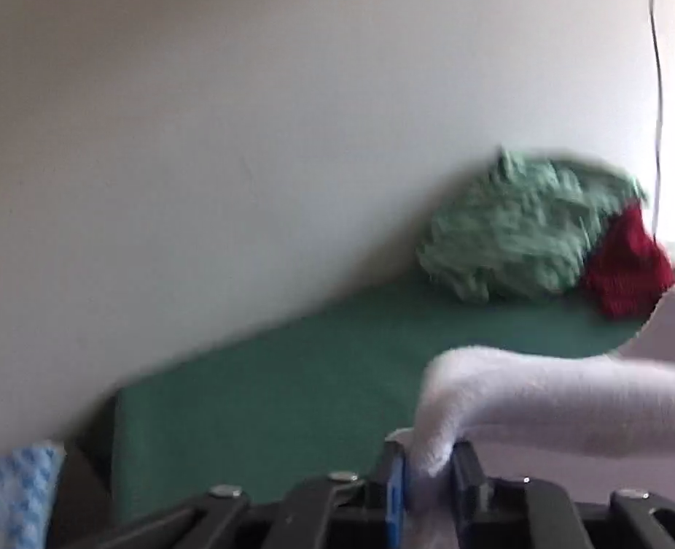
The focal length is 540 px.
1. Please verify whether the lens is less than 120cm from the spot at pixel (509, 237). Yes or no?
Yes.
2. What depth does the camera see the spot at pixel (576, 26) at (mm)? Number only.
792
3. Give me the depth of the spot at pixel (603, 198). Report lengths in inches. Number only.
28.1
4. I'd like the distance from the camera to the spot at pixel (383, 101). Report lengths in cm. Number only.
74.6
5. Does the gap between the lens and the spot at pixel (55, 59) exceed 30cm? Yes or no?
Yes.
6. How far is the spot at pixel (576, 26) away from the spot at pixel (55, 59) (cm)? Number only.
79.1
